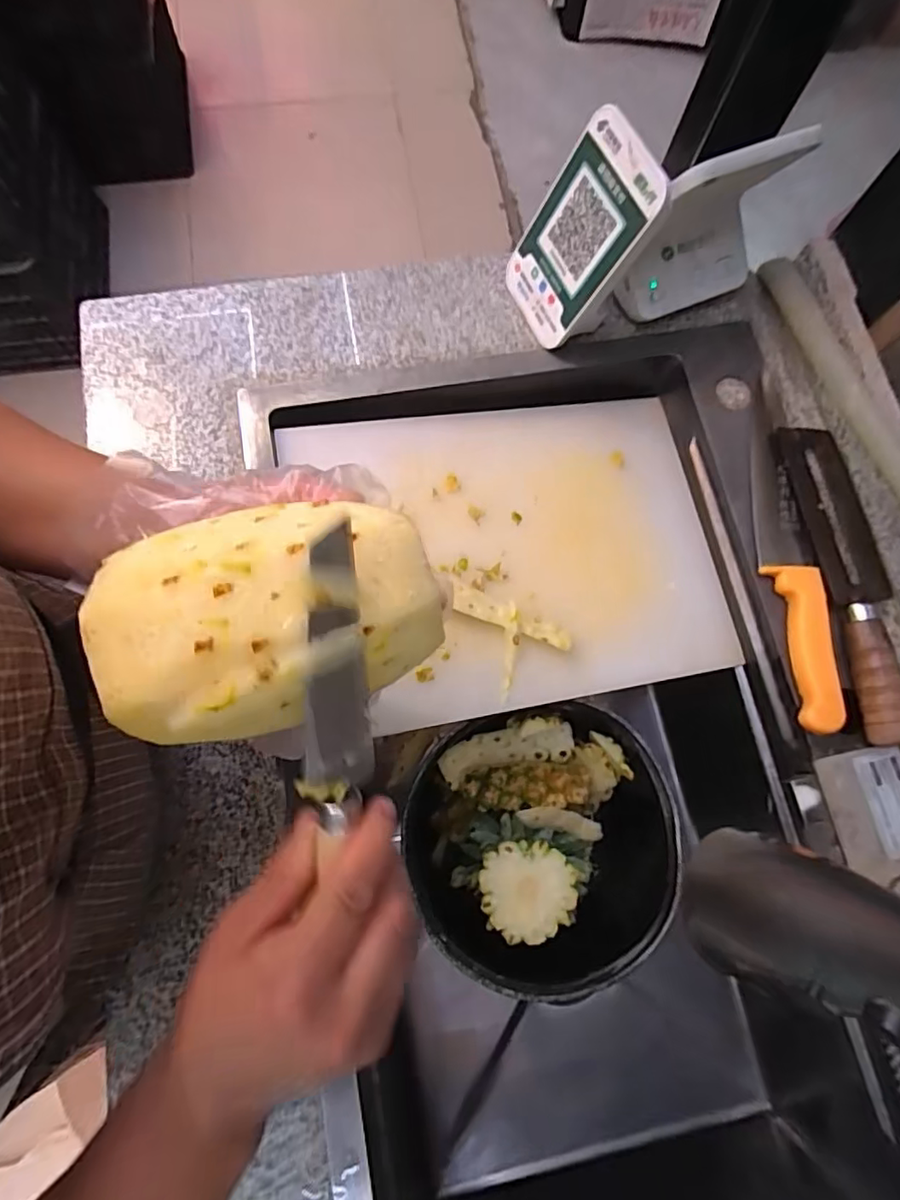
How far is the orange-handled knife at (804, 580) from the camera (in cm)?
47.8
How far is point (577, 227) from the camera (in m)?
0.443
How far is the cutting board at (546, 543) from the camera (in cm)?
51.7
